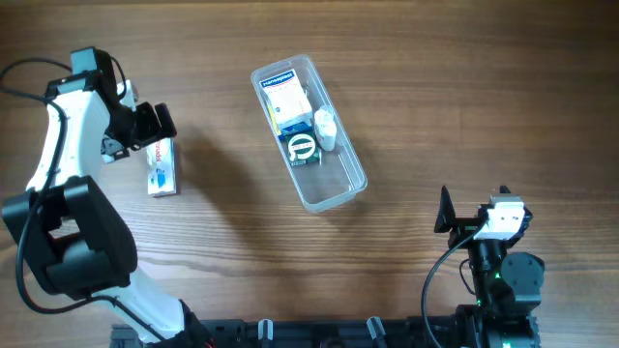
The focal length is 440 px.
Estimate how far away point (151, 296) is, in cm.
60.2
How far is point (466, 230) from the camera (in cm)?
68.2
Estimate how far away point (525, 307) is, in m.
0.58
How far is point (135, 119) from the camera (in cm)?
74.9
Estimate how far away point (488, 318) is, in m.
0.64
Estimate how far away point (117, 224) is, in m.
0.49
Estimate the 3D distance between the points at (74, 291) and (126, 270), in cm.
6.5
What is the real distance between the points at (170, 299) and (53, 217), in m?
0.24
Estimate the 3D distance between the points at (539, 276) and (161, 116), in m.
0.66
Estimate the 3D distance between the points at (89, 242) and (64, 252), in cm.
3.5
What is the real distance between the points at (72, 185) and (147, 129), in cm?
33.7
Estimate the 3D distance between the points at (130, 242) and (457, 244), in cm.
49.6
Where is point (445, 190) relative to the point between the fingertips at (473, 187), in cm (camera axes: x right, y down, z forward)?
-5.3, 0.6, -1.6
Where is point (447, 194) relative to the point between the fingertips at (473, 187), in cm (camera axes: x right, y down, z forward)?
-5.2, 1.2, -2.4
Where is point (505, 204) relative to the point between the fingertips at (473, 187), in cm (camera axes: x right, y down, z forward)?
5.1, 2.9, -0.9
